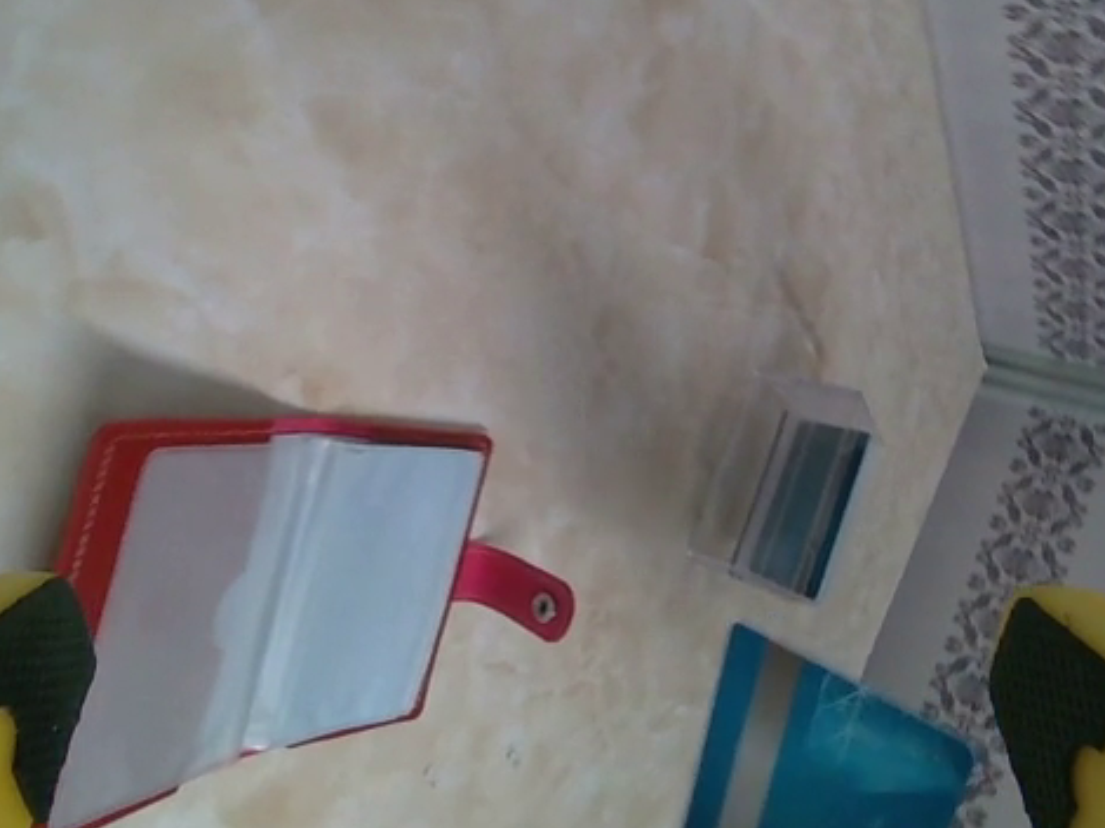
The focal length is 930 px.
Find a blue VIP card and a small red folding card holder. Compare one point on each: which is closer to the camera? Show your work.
Blue VIP card: pixel (812, 758), depth ≈ 20.1 cm
Small red folding card holder: pixel (269, 570), depth ≈ 25.8 cm
Depths: 20.1 < 25.8
Closer to the camera: blue VIP card
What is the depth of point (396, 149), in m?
0.28
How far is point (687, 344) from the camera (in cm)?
43.1
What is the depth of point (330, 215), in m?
0.26
